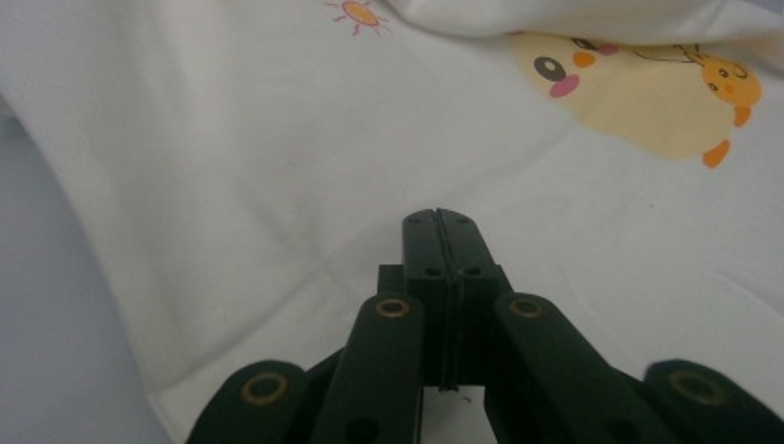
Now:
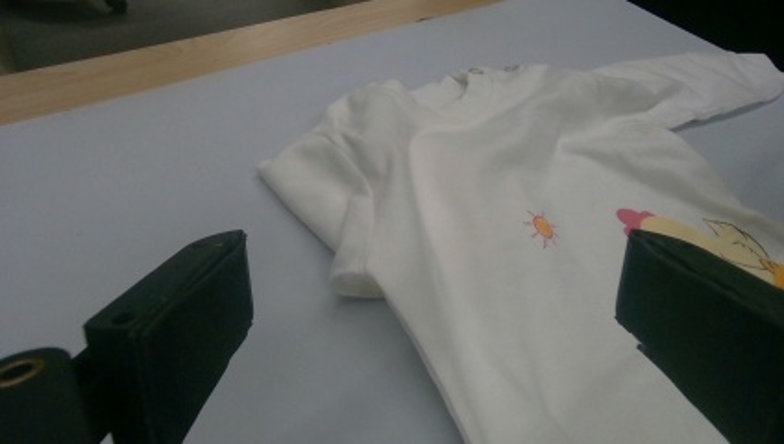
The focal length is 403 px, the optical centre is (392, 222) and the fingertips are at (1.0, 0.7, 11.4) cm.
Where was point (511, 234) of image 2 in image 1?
[299, 13]
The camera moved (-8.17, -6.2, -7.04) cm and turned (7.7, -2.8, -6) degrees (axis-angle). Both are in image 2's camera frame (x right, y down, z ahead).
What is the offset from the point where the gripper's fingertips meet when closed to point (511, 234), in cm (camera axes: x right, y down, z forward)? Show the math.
In image 1: (299, 13)
Lens distortion: small
With the camera's turn undone = (299, 13) rotated by (-7.7, 2.8, 6) degrees = (342, 72)
Disparity in x = 342 − 511 = -169 px
Pixels from centre = 342 − 392 = -50 px
Depth = (focal length × move right − pixels from centre × move ahead) / disparity = (403 × (-8.17) − (-50) × (-7.04)) / (-169) = (-3292.51 − 352) / (-169) = -3644.51 / (-169) = 21.6 cm
Right of the camera = (x − centre x) × depth / focal length = (511 − 392) × 21.6 / 403 = 6.4 cm
Down from the camera = (y − centre y) × depth / focal length = (234 − 222) × 21.6 / 403 = 0.6 cm
From the fingertips = (right, down, depth) − fingertips = (6.4, 0.6, 21.6) − (1.0, 0.7, 11.4) = (5.4, -0.1, 10.2) cm
Between the fingers? no
